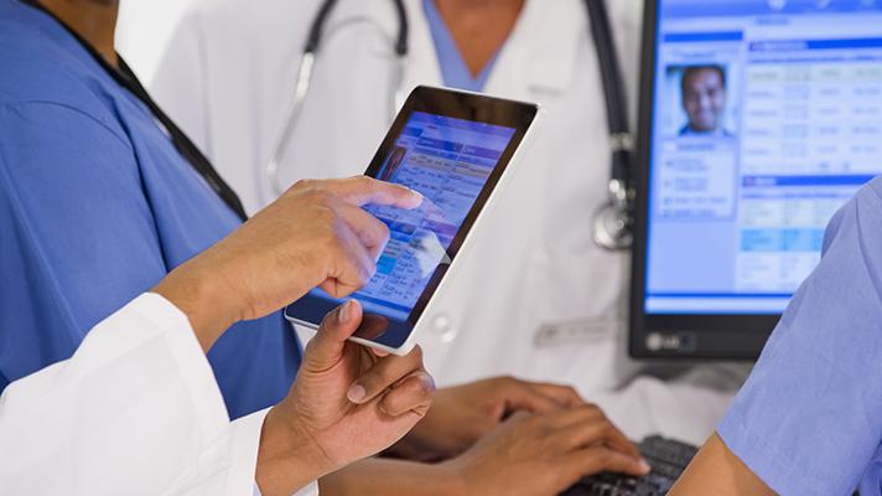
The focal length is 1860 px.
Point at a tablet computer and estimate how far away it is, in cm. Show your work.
Pixel: (446, 216)
Endpoints: (359, 342), (486, 97)
Size in the image = √((486 − 359)² + (342 − 97)²) = 276 px
Physical size ≈ 19.0 cm
Distance from the camera = focal length × physical size / size in the image = 1860 × 19.0 / 276 = 128.0 cm
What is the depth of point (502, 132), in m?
1.301
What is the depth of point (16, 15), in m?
1.361
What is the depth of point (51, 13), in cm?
139.7
